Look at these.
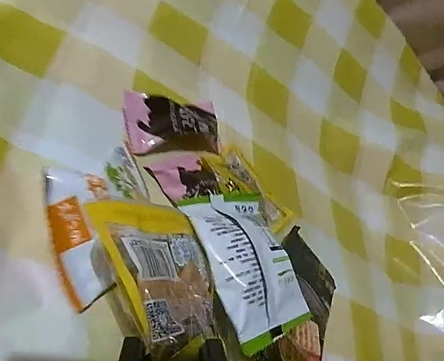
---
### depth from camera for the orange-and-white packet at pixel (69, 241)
about 14.6 centimetres

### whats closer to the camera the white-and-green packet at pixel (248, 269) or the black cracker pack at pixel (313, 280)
the white-and-green packet

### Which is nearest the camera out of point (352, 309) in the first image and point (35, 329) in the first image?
point (35, 329) in the first image

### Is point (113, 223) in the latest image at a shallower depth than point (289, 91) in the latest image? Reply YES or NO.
YES

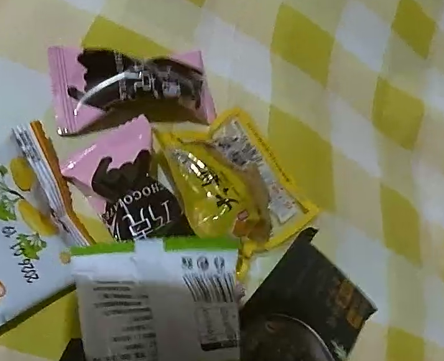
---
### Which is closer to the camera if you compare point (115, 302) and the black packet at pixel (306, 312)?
point (115, 302)

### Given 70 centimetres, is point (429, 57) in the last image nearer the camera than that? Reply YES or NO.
YES

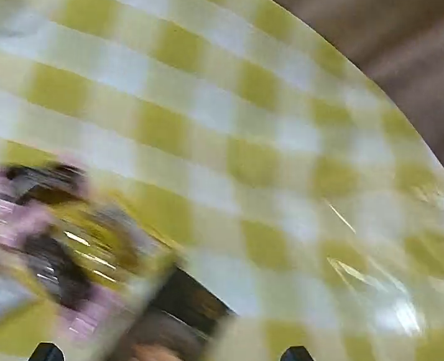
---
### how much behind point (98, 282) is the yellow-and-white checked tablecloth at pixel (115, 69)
about 16.8 centimetres

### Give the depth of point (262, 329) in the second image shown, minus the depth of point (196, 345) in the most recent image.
-8.6 centimetres

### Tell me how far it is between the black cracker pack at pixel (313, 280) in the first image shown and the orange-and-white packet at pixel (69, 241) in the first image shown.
about 16.3 centimetres

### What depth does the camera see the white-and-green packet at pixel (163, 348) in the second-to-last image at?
about 10.4 centimetres

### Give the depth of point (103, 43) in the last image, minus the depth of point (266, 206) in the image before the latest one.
20.2 centimetres

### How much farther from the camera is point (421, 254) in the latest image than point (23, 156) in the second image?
28.7 centimetres

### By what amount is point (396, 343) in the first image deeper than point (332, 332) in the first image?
about 7.8 centimetres

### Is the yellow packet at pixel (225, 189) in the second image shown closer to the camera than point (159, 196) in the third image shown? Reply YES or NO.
YES

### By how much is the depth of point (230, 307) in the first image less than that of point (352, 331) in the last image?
22.9 centimetres

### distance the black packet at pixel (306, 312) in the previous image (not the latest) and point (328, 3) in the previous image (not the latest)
about 26.4 centimetres

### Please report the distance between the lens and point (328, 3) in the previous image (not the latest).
about 30.1 centimetres

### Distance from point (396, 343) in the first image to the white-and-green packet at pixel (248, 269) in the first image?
about 28.1 centimetres

